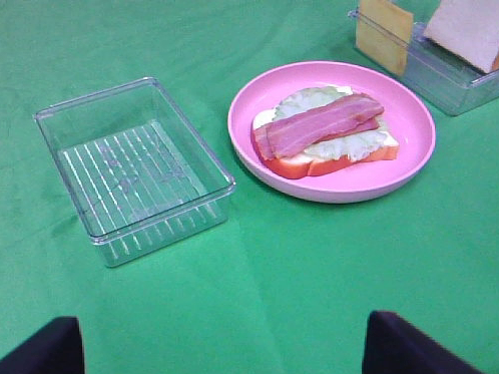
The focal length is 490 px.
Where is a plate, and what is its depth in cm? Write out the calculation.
Location: (365, 180)
Edge pixels: (228, 132), (435, 132)
Apparent size = 435 - 228 = 207 px
Actual size ≈ 20.8 cm
Depth = focal length · actual size / apparent size = 490 · 20.8 / 207 = 49.2 cm
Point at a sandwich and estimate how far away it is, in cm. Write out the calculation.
Location: (322, 130)
Edge pixels: (254, 145), (382, 116)
Apparent size = √((382 - 254)² + (145 - 116)²) = 131 px
Actual size ≈ 14.1 cm
Depth = focal length · actual size / apparent size = 490 · 14.1 / 131 = 52.7 cm
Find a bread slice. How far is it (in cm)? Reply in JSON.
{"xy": [476, 29], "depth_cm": 60.3}
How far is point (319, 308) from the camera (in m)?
0.41
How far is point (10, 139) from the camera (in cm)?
54.8
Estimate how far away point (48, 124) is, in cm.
50.7
